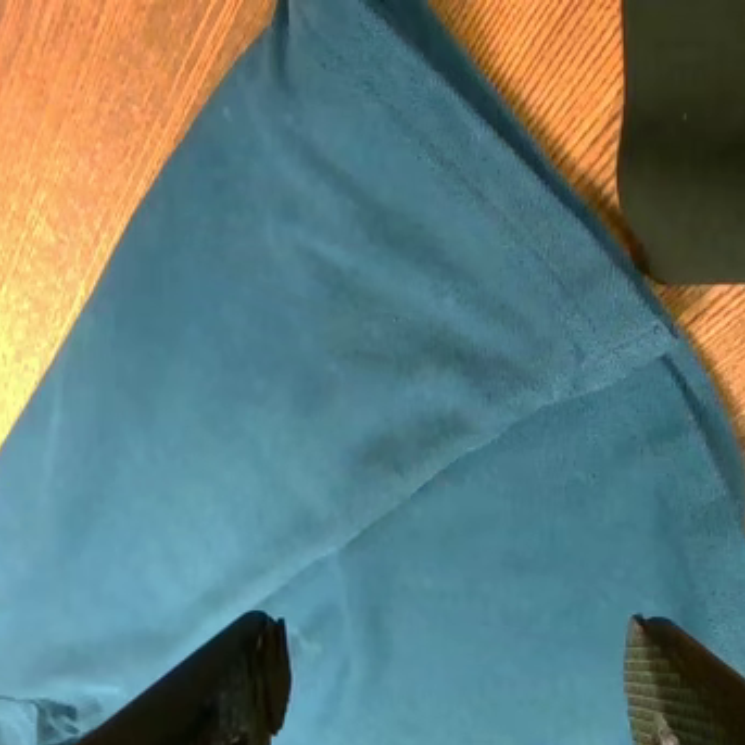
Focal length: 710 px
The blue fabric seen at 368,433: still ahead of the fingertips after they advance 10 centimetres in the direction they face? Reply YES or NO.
YES
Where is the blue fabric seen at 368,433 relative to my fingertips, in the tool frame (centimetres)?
left by 3.6 centimetres; down by 6.3 centimetres; forward by 17.8 centimetres
